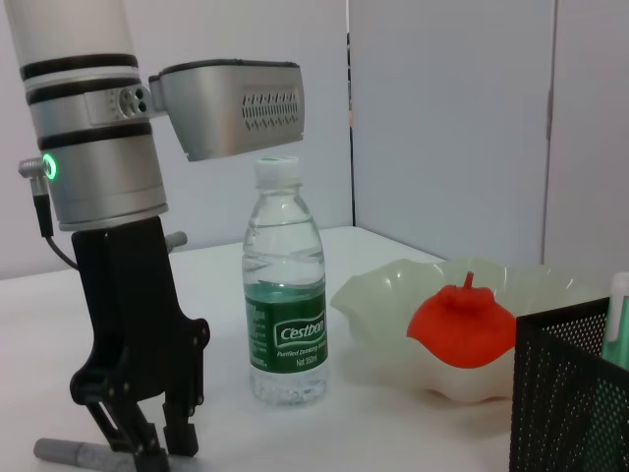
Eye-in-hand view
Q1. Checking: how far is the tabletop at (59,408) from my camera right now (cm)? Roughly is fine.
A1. About 45 cm.

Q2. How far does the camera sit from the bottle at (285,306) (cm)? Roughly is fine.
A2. About 41 cm.

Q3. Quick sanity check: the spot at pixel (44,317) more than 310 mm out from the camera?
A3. Yes.

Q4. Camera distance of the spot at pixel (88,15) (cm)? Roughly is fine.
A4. About 28 cm.

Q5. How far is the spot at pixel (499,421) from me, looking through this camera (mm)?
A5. About 407 mm.

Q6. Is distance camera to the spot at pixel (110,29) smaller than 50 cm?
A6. Yes.

